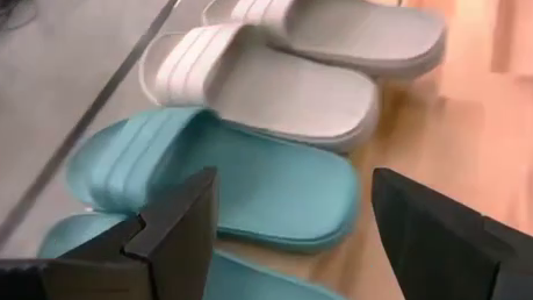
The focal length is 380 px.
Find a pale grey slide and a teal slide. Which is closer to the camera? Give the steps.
Pale grey slide: at (353, 33), depth ≈ 36.3 cm
Teal slide: at (288, 187), depth ≈ 28.3 cm
Compare the depths: 28.3 < 36.3
Closer to the camera: teal slide
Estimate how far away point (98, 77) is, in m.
1.94
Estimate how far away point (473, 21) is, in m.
0.43
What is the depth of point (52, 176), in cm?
164.5
